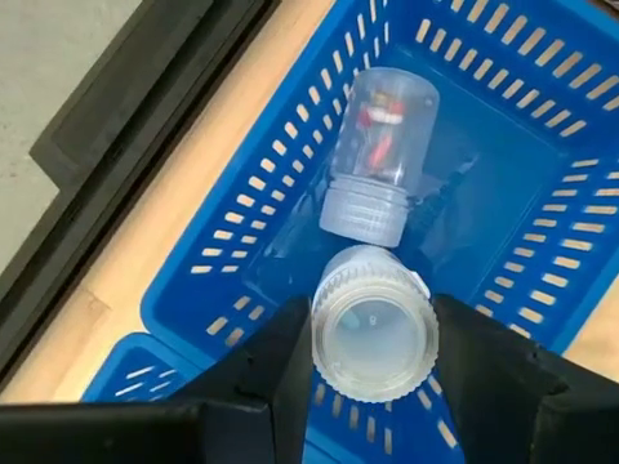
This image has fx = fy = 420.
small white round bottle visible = Yes.
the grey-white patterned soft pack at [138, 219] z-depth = Can't see any grey-white patterned soft pack.
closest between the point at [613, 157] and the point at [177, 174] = The point at [613, 157].
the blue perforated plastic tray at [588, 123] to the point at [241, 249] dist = 14.1cm.
